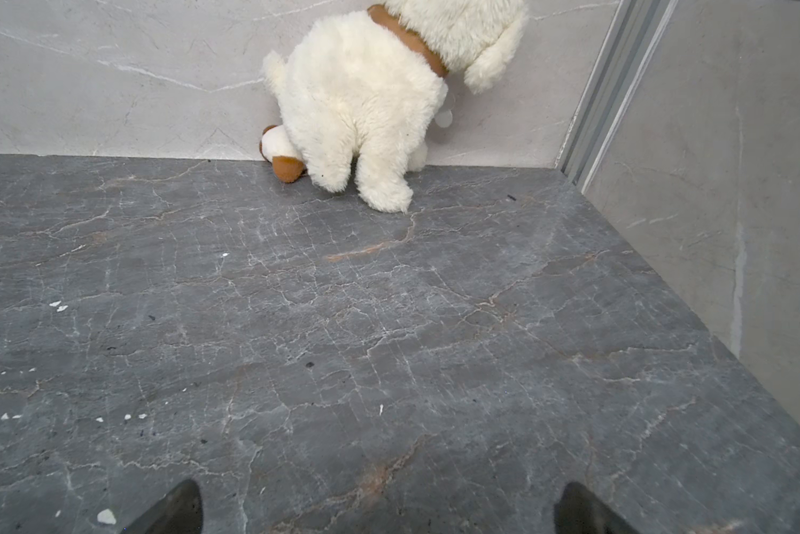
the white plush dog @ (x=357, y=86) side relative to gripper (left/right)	left
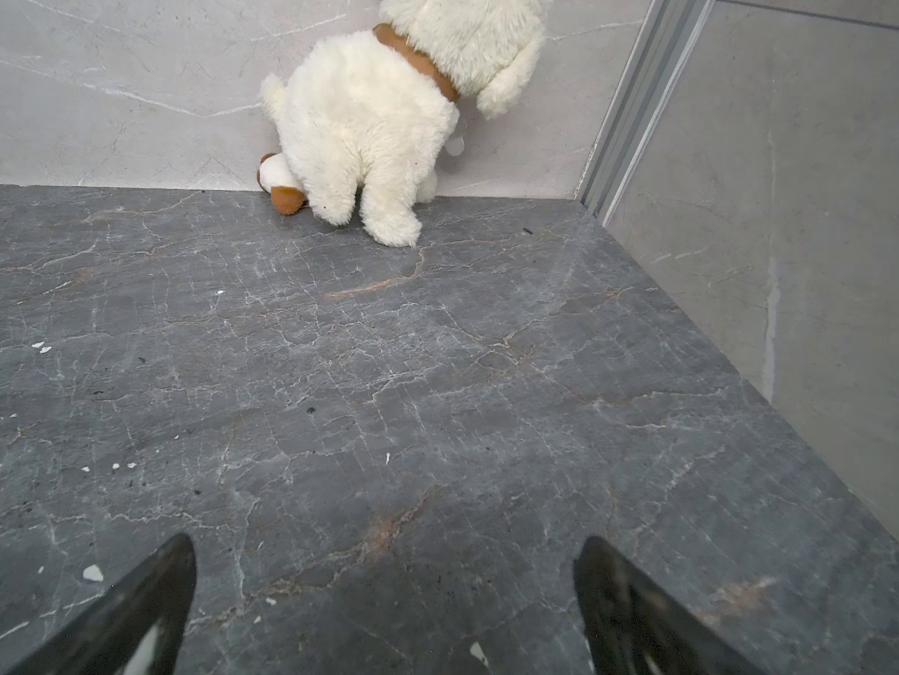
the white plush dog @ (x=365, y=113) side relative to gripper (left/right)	left
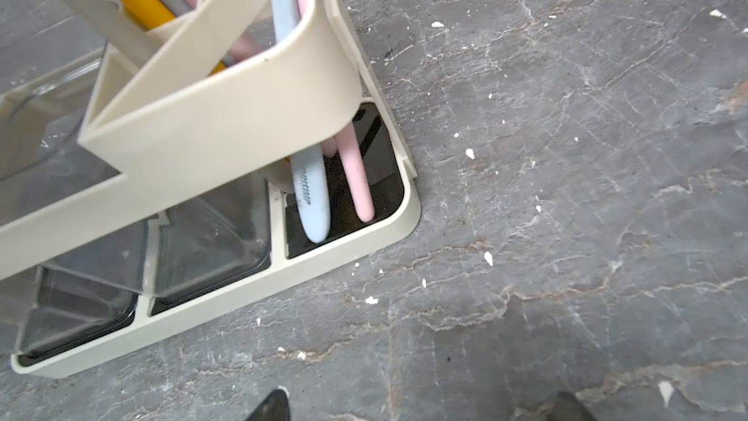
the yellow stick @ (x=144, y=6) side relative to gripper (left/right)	left
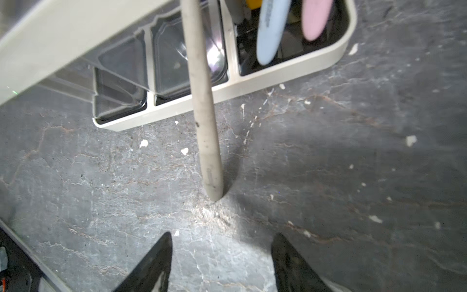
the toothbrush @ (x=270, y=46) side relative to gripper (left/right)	right
